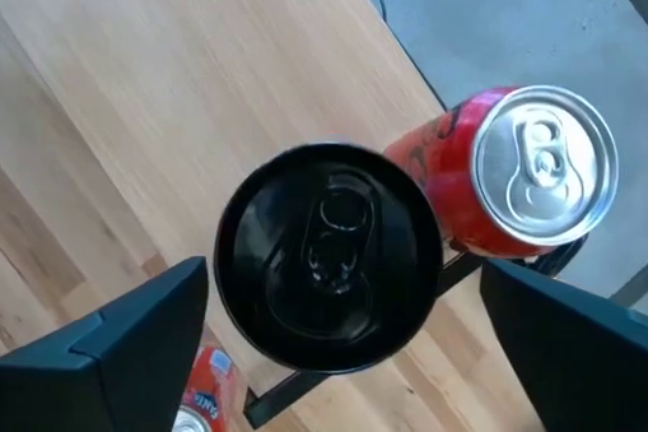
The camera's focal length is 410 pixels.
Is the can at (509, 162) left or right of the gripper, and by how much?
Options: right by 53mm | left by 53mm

right by 53mm

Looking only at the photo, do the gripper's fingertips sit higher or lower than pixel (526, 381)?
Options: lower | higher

higher

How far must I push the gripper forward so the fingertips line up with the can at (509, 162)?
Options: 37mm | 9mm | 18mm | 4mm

37mm

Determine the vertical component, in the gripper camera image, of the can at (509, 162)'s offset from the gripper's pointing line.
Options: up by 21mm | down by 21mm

up by 21mm

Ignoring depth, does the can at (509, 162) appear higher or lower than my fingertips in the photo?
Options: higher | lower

higher

